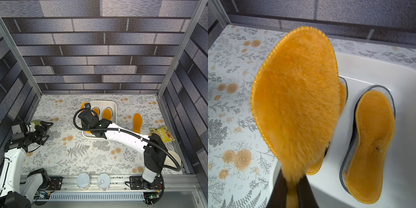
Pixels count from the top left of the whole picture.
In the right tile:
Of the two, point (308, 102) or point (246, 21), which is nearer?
point (308, 102)

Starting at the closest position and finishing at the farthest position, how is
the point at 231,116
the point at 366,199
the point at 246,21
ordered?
the point at 366,199 → the point at 231,116 → the point at 246,21

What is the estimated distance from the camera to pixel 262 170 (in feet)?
0.859

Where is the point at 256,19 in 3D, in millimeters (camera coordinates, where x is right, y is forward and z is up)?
(-251, 493, 357)

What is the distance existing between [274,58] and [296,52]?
28 millimetres

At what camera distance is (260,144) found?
0.285 meters

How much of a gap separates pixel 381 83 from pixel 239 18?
24.90 inches

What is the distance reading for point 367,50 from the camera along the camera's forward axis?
436 millimetres

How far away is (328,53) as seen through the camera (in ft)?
0.400

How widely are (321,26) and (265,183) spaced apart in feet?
1.746

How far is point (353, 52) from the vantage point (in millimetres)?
428

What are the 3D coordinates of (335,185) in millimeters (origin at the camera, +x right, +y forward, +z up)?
(48, 266, -166)

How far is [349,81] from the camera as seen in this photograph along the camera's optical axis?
37.2 cm

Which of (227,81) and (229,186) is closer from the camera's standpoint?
(229,186)

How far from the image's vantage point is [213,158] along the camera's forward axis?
261 mm

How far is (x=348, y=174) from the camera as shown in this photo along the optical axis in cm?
24.8

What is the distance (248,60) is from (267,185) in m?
0.384
